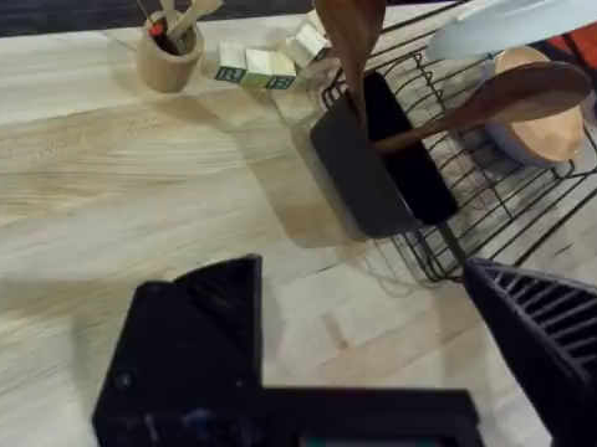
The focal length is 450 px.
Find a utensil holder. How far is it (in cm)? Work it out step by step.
Position in the image: (164, 68)
Endpoints: (138, 55), (199, 60)
Size in pixels = sqrt((199 - 138)^2 + (60 - 55)^2) = 61 px
Actual size: about 6.0 cm
Distance = focal length * actual size / size in pixels = 450 * 6.0 / 61 = 44.3 cm
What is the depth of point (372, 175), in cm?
43.7
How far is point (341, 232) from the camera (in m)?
0.53
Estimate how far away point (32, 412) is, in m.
0.37
